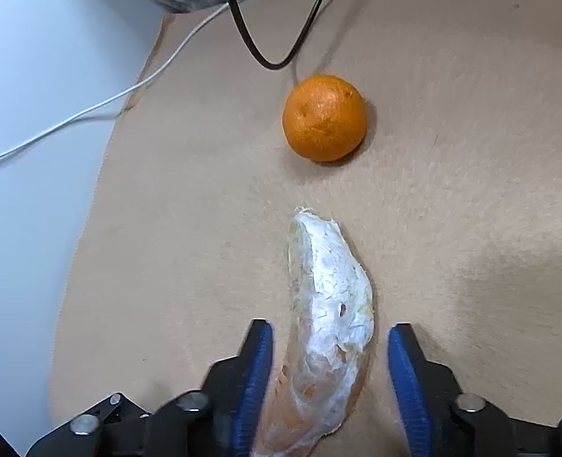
Along the camera's viewing axis, the peeled pomelo segment near (329,340) is 115 mm out.
The straight-line distance between the peeled pomelo segment near (329,340) and pixel (490,411) is 59 mm.
The range from the camera to pixel (141,252) is 242 mm.
The camera's distance to pixel (440,100) is greater than its distance to pixel (492,321) by 32 mm.
Pixel (490,411) sits 65 mm from the camera.
